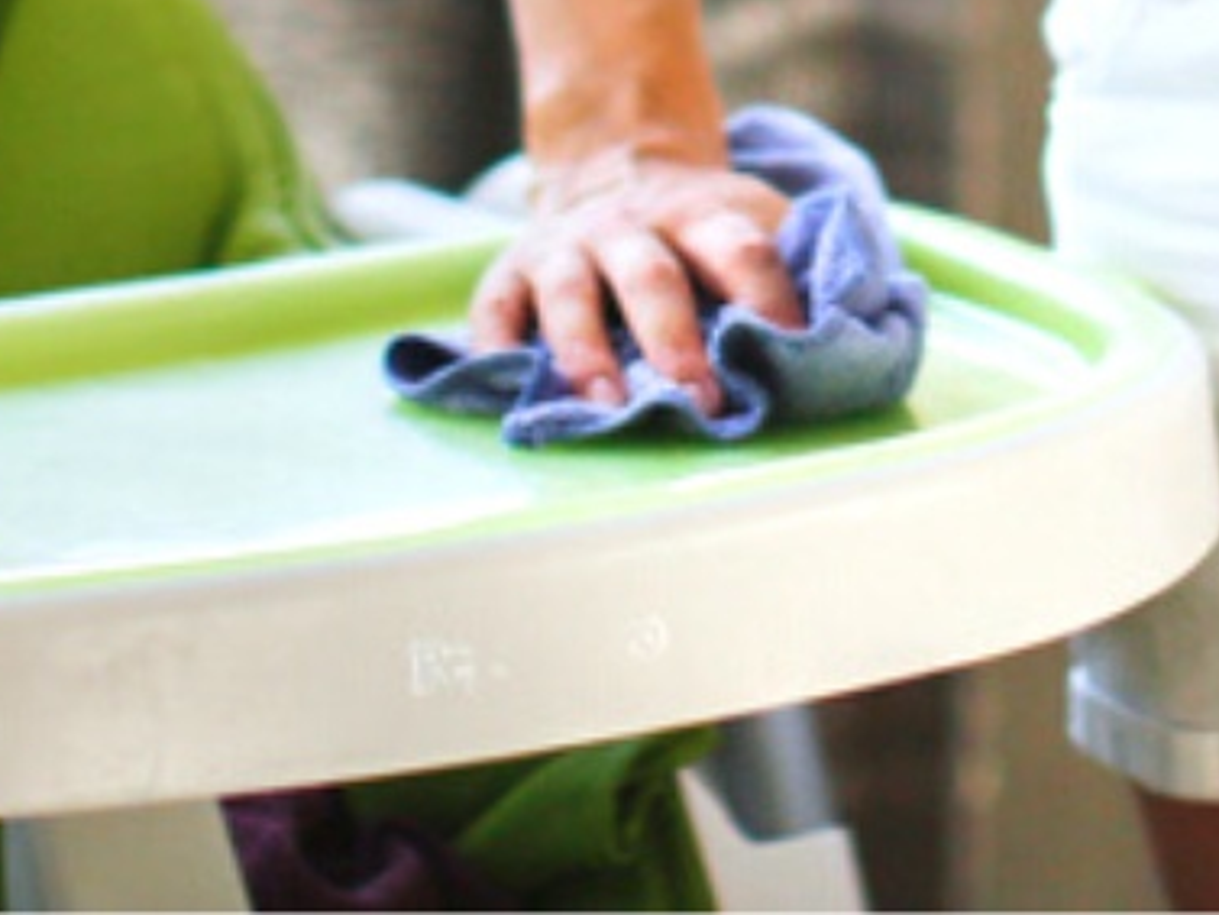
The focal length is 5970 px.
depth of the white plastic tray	1.42 metres
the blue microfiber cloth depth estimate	1.46 metres
